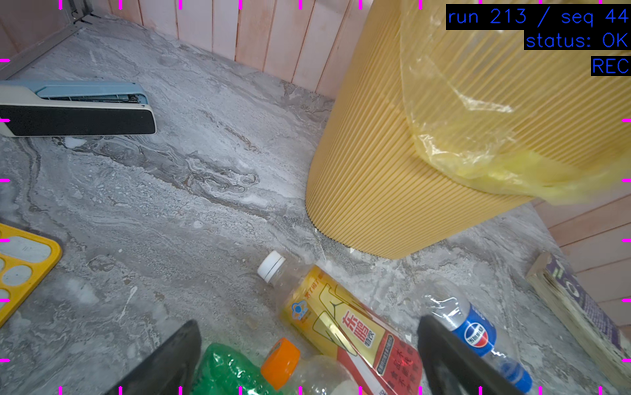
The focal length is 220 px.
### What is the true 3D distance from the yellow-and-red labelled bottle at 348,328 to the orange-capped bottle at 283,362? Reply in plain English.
Around 2.7 inches.

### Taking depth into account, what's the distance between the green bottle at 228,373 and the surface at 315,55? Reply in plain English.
Somewhere around 21.9 inches.

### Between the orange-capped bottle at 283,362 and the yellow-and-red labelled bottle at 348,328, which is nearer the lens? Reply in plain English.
The closer one is the orange-capped bottle.

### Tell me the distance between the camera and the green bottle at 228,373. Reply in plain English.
Around 7.0 inches.

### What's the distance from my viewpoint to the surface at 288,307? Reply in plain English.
That's 8.3 inches.

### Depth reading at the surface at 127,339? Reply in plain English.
The surface at 127,339 sits about 7.8 inches away.

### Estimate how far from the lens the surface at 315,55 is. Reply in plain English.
Roughly 19.9 inches from the viewpoint.

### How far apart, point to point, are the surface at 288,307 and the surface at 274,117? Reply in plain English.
13.2 inches

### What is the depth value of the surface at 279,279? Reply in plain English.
It's roughly 9.4 inches from the lens.

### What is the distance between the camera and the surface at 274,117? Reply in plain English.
Depth: 16.9 inches.

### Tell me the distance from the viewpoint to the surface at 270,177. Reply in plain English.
Estimated at 13.8 inches.

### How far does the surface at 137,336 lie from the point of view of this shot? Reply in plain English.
Approximately 8.0 inches.

